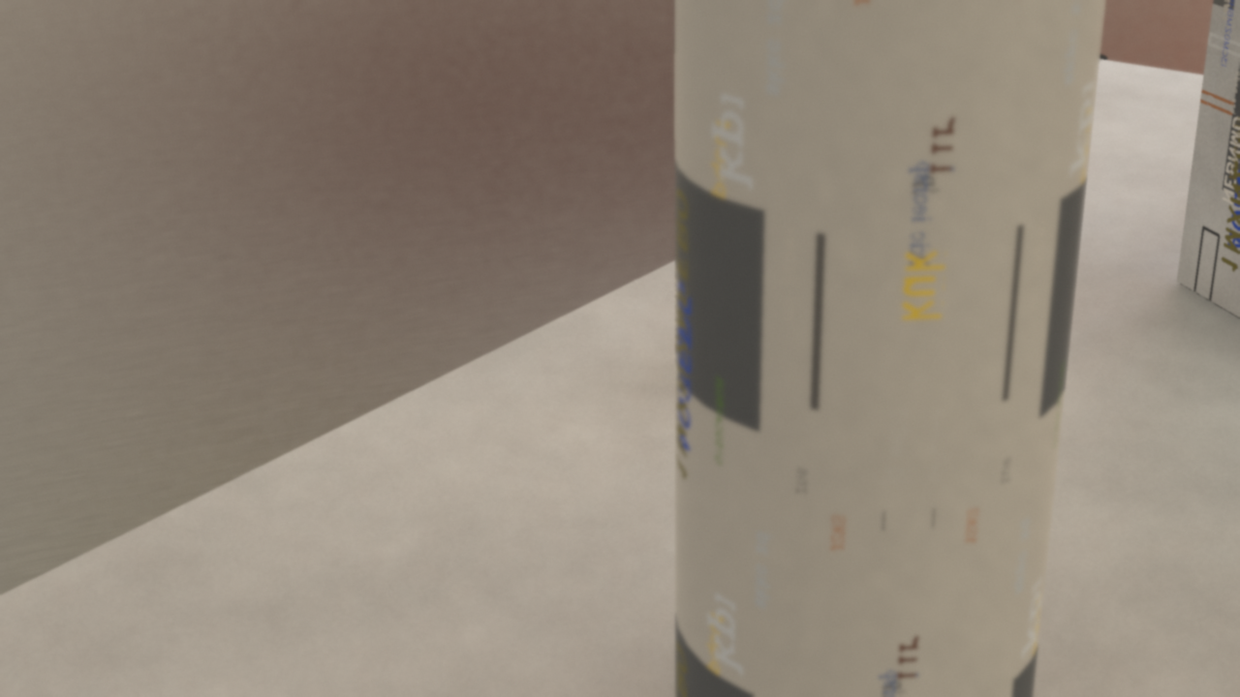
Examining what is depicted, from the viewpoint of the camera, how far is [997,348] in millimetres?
207

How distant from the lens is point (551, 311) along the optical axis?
1.804 meters

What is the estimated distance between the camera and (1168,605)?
30.6cm

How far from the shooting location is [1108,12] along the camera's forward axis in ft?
9.928

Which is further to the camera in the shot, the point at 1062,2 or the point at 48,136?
the point at 48,136

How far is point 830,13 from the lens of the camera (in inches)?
7.43

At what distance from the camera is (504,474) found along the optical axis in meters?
0.355

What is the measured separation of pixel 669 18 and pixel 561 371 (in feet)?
8.832

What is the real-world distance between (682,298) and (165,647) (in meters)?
0.130

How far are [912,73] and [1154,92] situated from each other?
0.458 m

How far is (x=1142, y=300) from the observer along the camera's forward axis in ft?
1.430

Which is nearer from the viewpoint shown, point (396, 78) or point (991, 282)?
point (991, 282)

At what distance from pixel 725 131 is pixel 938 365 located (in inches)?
1.51

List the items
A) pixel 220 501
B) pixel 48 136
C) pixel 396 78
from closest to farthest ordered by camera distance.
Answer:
pixel 220 501 < pixel 48 136 < pixel 396 78

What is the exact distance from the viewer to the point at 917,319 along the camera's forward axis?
0.202m

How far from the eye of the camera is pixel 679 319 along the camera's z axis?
0.740 feet

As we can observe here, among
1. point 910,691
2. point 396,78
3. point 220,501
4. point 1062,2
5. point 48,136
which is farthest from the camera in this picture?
point 396,78

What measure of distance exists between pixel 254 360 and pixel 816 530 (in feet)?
5.033

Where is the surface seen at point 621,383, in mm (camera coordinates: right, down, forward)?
(0, 8, 394)

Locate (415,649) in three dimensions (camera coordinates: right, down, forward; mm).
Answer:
(-36, 53, 297)

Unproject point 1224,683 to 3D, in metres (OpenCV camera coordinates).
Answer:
(0.101, 0.056, 0.284)

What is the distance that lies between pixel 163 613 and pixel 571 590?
74mm

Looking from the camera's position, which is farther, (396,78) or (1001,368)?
(396,78)
